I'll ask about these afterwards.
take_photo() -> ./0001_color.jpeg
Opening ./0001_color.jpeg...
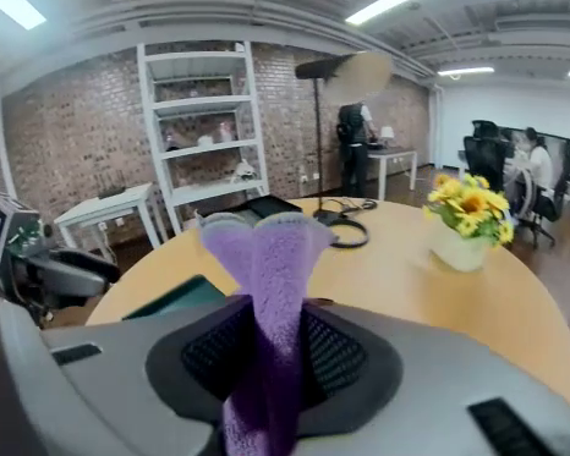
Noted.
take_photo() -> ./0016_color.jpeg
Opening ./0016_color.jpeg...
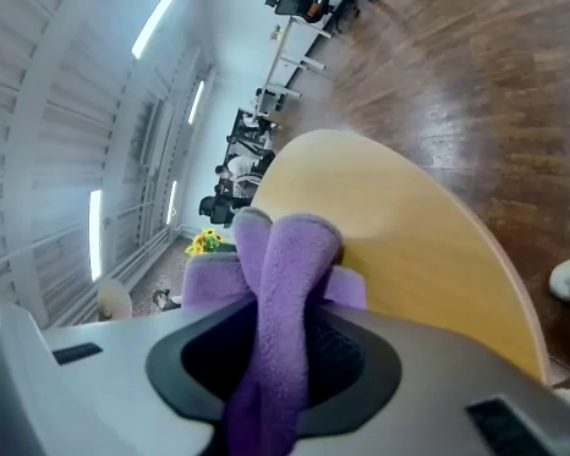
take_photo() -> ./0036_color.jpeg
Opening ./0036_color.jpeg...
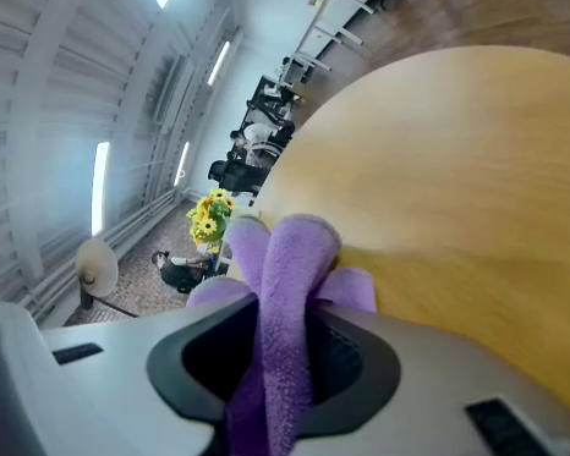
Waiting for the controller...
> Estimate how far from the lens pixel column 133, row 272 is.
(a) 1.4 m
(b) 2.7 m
b
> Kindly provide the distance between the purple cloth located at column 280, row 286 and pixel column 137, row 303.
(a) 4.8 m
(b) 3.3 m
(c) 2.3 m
b
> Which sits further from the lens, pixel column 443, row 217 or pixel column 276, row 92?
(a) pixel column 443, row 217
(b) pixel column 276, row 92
b
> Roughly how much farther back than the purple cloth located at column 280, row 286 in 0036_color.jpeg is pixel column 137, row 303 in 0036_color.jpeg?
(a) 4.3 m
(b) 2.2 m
b
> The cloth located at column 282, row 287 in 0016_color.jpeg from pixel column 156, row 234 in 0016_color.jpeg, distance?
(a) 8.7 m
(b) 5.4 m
b
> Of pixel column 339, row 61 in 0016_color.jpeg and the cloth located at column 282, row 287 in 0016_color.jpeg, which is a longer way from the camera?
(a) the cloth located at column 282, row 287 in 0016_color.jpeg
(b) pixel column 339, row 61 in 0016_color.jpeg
b
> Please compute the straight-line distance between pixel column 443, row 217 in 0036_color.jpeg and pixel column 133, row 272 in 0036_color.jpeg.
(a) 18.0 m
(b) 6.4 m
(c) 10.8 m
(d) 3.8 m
d
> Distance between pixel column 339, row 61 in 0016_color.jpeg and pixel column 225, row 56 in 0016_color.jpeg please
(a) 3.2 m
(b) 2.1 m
a
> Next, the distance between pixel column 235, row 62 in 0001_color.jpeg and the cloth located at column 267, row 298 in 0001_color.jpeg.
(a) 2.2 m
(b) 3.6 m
a
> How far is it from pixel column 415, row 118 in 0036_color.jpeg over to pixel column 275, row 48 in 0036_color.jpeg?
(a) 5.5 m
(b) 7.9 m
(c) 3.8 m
a
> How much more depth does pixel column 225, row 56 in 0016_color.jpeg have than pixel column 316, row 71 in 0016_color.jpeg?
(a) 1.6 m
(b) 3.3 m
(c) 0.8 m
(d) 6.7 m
c
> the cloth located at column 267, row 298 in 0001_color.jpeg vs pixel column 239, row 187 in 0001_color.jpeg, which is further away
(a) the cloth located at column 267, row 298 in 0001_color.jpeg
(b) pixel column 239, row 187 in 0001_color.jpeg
b
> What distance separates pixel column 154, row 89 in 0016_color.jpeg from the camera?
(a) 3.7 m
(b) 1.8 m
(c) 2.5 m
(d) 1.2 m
c
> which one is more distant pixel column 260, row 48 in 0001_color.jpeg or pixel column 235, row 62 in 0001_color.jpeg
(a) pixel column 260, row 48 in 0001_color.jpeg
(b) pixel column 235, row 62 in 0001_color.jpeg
a
